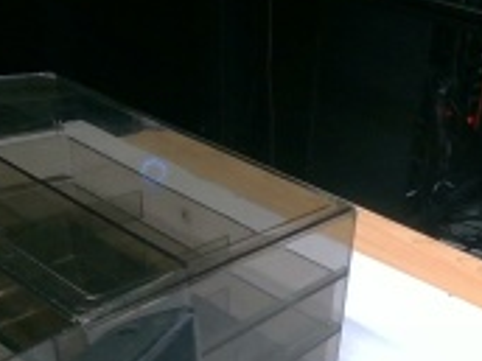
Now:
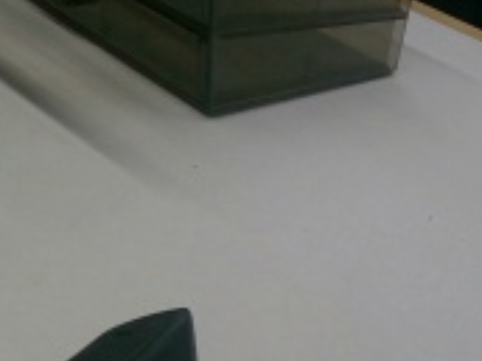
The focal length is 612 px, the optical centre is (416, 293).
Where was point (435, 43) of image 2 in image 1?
[378, 297]
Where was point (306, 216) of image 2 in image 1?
out of view
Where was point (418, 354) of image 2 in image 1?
out of view
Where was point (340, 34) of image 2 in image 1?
out of view
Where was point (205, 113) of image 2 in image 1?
out of view
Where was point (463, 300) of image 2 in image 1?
out of view
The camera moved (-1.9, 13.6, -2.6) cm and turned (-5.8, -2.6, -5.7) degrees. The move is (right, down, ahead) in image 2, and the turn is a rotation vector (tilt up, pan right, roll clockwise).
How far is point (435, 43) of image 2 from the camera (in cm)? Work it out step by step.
Match in image 1: (378, 297)
Lens distortion: small
Corrected for the turn = (378, 297) rotated by (5.8, 2.6, 5.7) degrees = (409, 233)
Shift in y = 233 - 43 = 190 px
Pixels from centre = 233 - 293 = -60 px
Depth = (focal length * move down - pixels from centre * move ahead) / shift = (612 * 13.6 - (-60) * (-2.6)) / 190 = (8323.2 - 156) / 190 = 8167.2 / 190 = 43.0 cm
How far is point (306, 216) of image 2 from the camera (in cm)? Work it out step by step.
Match in image 1: out of view, so can't triangulate
Depth by eye ≈ 22.9 cm
